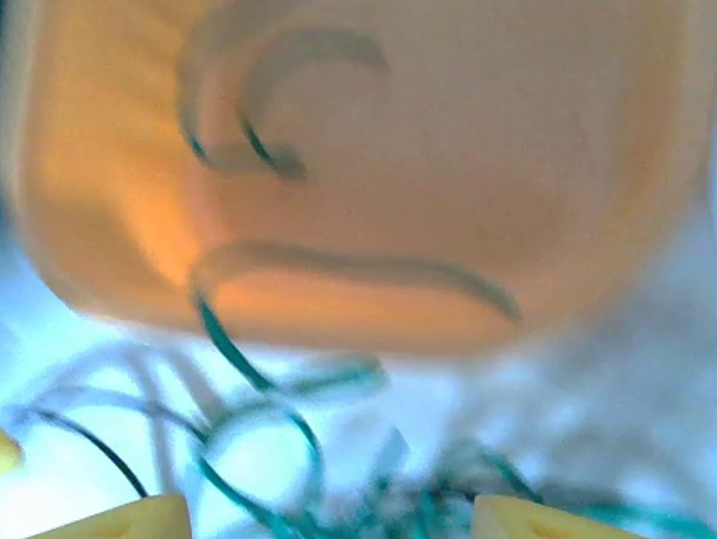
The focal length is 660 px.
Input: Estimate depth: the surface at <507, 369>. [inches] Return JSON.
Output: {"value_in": 7.2}
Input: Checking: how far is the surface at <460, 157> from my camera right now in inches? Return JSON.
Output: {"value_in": 7.5}
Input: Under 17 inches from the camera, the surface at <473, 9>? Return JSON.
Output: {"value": true}
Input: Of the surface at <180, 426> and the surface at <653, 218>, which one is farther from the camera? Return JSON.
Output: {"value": "surface at <180, 426>"}
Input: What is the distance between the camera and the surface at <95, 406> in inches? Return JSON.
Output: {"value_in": 9.1}
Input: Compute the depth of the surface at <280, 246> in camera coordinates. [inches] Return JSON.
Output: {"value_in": 8.1}
